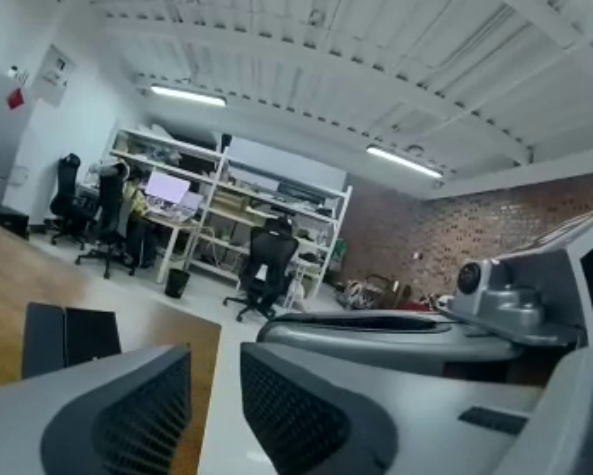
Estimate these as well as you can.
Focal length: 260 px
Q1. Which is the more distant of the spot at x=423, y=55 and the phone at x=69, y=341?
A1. spot at x=423, y=55

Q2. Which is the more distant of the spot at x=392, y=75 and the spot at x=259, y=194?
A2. spot at x=259, y=194

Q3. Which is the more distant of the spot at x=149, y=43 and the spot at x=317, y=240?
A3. spot at x=317, y=240

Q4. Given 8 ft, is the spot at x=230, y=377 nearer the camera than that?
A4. Yes

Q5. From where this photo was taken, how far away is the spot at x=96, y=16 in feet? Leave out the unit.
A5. 5.3

